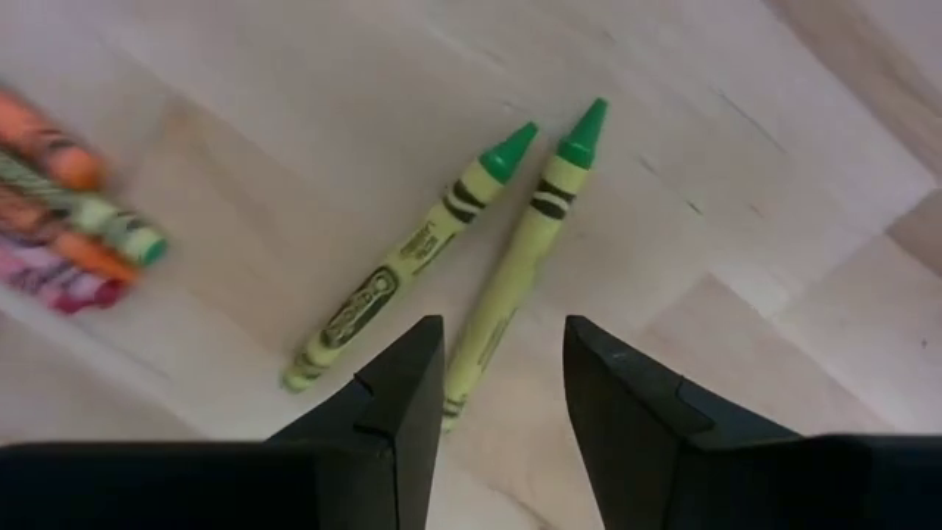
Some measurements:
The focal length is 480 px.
How far must the end effector move forward until its tips are level with the orange crayon at <34, 139>? Report lengths in inches. Digits only.
Answer:
0.6
How far must the end effector move forward until its tips are level with the green crayon at <96, 218>? Report lengths in inches. Digits only.
Answer:
0.6
tool tip to the yellow-green crayon at <570, 164>, in tool frame
Report lengths in inches.
Answer:
0.4 to the right, 1.6 up and 0.1 forward
